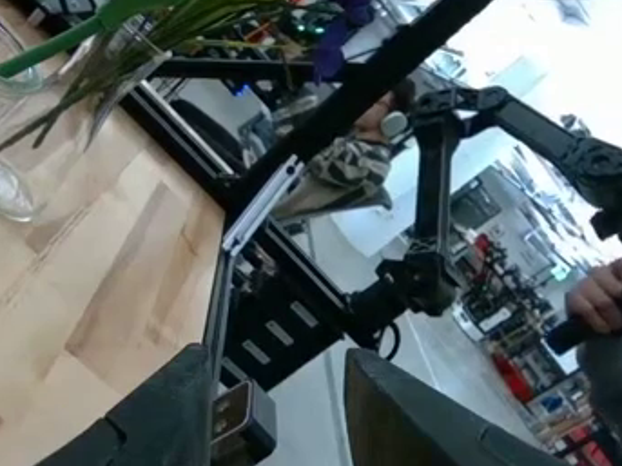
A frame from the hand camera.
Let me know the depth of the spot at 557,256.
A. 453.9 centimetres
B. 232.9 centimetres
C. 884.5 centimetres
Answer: A.
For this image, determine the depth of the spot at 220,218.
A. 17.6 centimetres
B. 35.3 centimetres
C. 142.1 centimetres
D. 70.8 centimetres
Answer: D.
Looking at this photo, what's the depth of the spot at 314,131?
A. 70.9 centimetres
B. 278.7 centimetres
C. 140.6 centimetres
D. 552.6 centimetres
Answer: A.
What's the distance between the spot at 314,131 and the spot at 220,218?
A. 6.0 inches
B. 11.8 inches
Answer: A.
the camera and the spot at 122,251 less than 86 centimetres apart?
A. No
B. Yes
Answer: B.
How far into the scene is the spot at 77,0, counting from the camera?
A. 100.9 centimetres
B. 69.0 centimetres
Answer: B.
